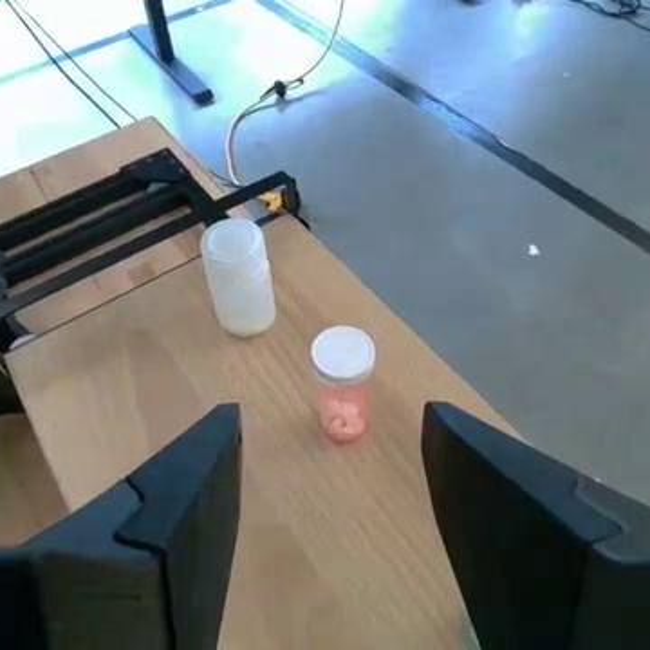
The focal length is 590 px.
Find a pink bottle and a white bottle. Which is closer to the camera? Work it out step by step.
Pink bottle: pixel (343, 345), depth ≈ 24.4 cm
White bottle: pixel (235, 262), depth ≈ 28.8 cm
Comparison: 24.4 < 28.8
Closer to the camera: pink bottle
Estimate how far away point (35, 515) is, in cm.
42.7
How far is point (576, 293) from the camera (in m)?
1.588
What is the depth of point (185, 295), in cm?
35.5
